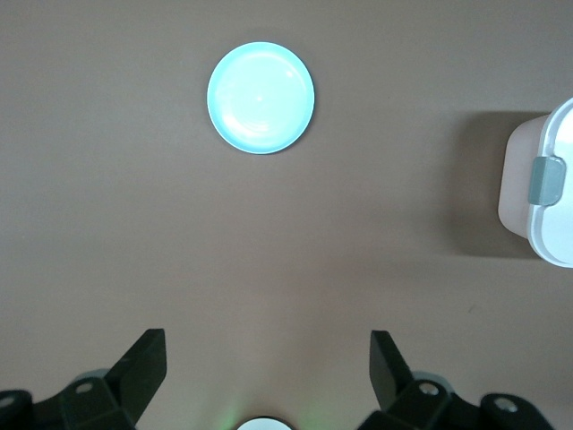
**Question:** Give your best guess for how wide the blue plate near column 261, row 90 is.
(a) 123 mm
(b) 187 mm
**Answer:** b

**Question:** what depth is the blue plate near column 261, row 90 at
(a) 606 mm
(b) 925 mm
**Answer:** a

